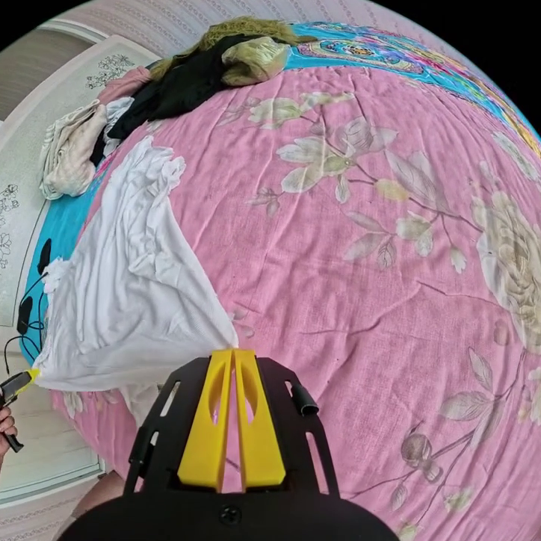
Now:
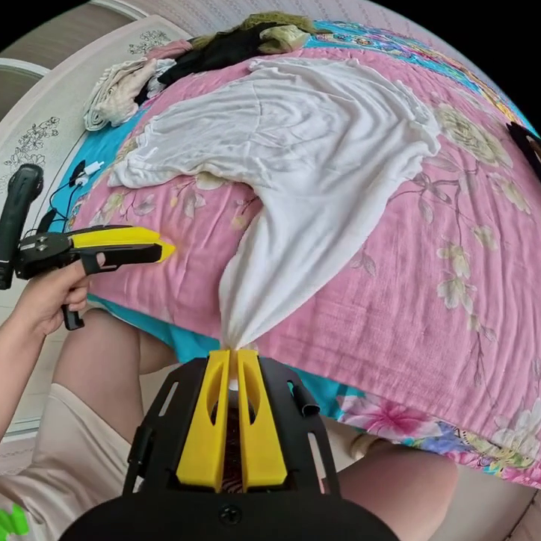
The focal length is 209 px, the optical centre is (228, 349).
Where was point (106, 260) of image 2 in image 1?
moved
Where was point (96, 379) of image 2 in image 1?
hidden
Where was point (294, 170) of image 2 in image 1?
hidden
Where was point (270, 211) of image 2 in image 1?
hidden
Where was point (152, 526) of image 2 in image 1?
on the gripper
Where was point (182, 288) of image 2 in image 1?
hidden
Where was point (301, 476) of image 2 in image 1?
on the gripper
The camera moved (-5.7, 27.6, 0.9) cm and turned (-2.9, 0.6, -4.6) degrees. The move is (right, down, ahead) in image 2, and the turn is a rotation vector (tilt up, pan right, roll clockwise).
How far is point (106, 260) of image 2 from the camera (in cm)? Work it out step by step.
Same point in image 1: it moved, so can't triangulate
Estimated depth ≈ 18.8 cm
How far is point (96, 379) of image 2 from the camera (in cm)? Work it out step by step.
Same point in image 1: hidden, so can't triangulate
Estimated depth ≈ 33.8 cm
